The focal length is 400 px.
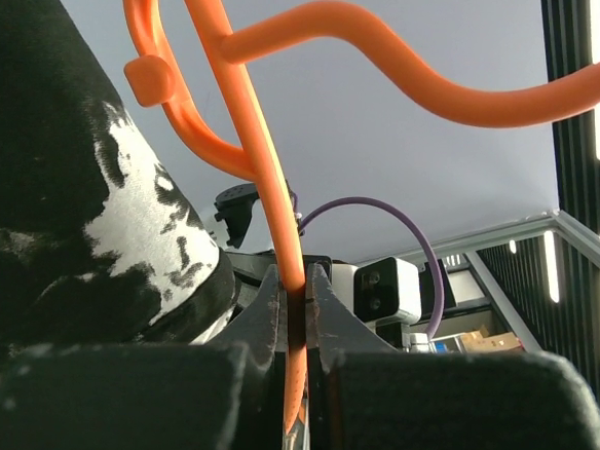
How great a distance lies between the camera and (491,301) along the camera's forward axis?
4.091m

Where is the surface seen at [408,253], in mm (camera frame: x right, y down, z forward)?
(237, 62, 878)

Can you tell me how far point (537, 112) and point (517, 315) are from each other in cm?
447.2

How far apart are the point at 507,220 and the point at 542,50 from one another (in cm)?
33.3

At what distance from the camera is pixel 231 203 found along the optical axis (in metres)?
0.613

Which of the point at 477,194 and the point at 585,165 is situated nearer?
the point at 477,194

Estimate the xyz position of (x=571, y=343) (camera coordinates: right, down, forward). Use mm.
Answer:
(2313, 1010, 3378)

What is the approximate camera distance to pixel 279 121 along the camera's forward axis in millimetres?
803

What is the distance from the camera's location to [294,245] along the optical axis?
0.112m

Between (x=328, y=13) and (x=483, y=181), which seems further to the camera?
(x=483, y=181)

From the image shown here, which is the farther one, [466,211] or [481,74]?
[466,211]

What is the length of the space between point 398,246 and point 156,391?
2.910 ft

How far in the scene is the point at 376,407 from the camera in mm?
32

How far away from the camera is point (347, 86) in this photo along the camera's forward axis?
764mm

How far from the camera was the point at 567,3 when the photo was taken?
2006mm

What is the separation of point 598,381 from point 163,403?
4.119 metres

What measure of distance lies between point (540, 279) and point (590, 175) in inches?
59.27

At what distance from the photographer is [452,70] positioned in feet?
2.421

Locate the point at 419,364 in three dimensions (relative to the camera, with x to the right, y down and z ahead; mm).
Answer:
(10, 12, 34)

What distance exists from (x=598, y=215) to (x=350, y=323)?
3077 mm

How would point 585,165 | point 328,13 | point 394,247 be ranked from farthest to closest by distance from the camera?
point 585,165 → point 394,247 → point 328,13

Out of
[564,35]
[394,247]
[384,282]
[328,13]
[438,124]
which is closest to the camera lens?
[328,13]

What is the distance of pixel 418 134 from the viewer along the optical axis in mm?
790
